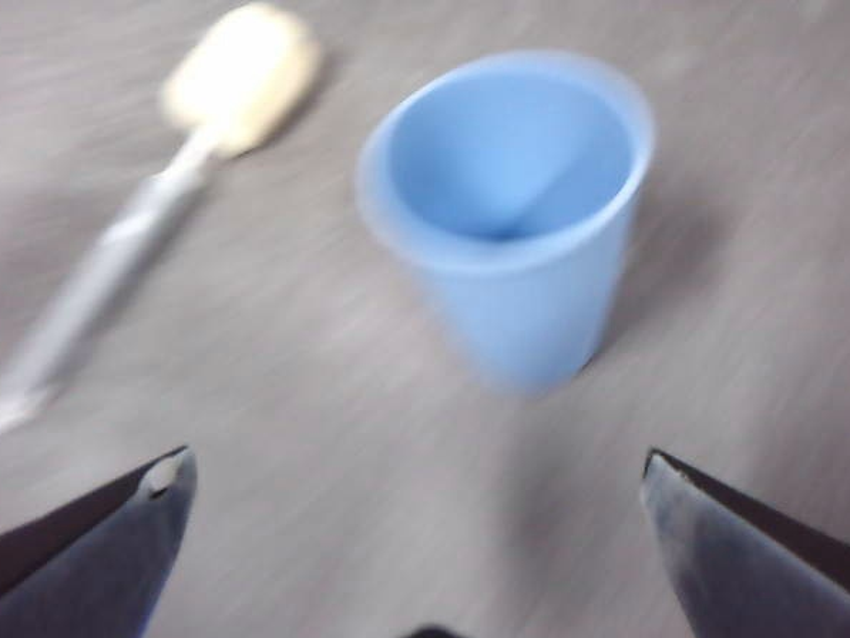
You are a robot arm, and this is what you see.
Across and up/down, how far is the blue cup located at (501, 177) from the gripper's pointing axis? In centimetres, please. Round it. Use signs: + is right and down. +3, -4
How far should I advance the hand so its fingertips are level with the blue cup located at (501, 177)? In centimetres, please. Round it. 13
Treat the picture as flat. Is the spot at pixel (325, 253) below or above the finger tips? above
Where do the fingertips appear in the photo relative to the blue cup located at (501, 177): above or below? below
